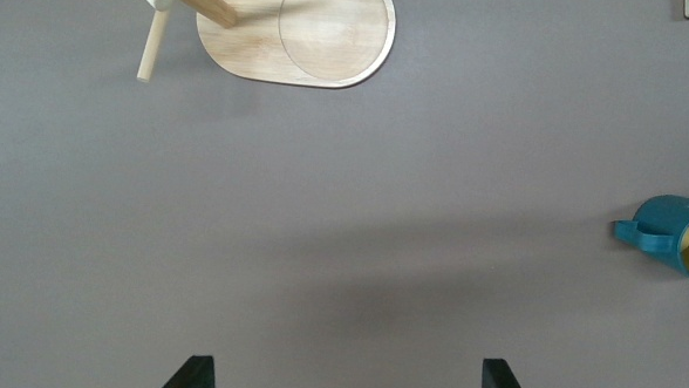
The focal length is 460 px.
If this photo were flipped left-to-right, on which side would the cup appear, right or left? left
Pulling the handle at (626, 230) toward the side edge of the photo it's farthest from: right or left? left
From the camera's view, which way would the handle have to be slid to move it away from the gripper, right or left? right
If this image is rotated 90 degrees counterclockwise, would the cup end up above or below the gripper? above
